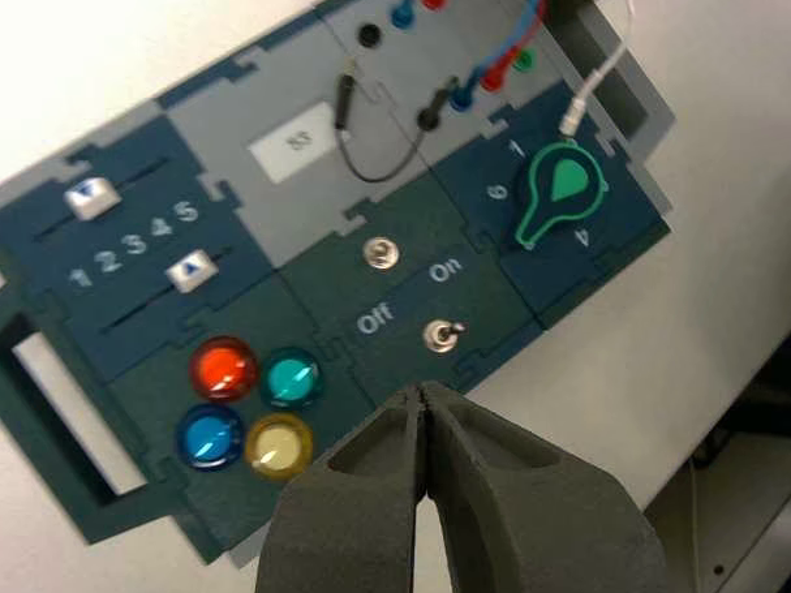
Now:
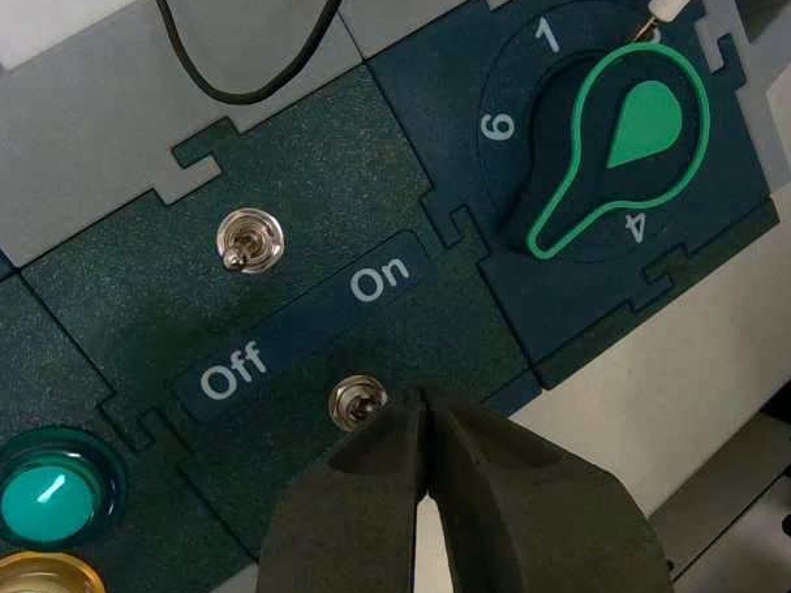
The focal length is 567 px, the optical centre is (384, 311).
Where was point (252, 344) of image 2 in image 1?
[383, 304]
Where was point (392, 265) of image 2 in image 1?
[451, 262]
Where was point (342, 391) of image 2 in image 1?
[431, 327]
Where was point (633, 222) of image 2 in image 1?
[580, 235]
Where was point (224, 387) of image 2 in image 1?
[371, 327]
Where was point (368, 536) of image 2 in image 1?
on the gripper
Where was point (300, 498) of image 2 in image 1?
on the gripper
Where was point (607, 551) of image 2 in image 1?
on the gripper
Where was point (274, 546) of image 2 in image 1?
on the gripper
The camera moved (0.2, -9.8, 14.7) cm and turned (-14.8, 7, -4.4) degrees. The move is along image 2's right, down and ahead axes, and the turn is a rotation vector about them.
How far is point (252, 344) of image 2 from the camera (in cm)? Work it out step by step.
In image 1: (383, 304)
Lens distortion: small
With the camera's turn undone = (383, 304) rotated by (14.8, -7, 4.4) degrees = (318, 150)
Parallax in y = 150 - 344 = -194 px
Pixels from centre = 150 - 311 = -161 px
Depth = (focal length * move down - pixels from centre * move ahead) / parallax = (567 * (-9.8) - (-161) * 14.7) / (-194) = (-5556.6 - (-2366.7)) / (-194) = -3189.9 / (-194) = 16.4 cm
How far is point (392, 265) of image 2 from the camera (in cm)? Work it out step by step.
In image 1: (451, 262)
Lens distortion: small
With the camera's turn undone = (451, 262) rotated by (14.8, -7, 4.4) degrees = (392, 111)
Parallax in y = 111 - 265 = -154 px
Pixels from centre = 111 - 311 = -200 px
Depth = (focal length * move down - pixels from centre * move ahead) / parallax = (567 * (-9.8) - (-200) * 14.7) / (-154) = (-5556.6 - (-2940)) / (-154) = -2616.6 / (-154) = 17.0 cm
